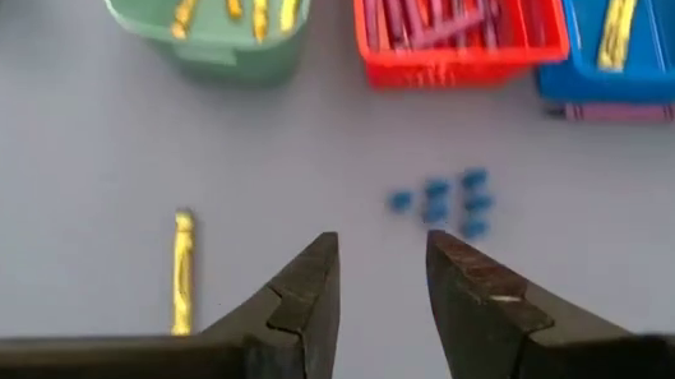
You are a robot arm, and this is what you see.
depth of point (374,29)
Report lengths in mm. Just the number. 265
does point (37,109) exceed 400 mm in distance from the camera
Yes or no? no
From where this photo was taken, how far away is the yellow crayon at (181,271) (mm)? Just the number. 227
Find the depth of point (226,124). Report lengths in mm. Just the number. 257
Distance of point (226,124) relative to the yellow crayon at (181,271) (mm)? Just the number. 91
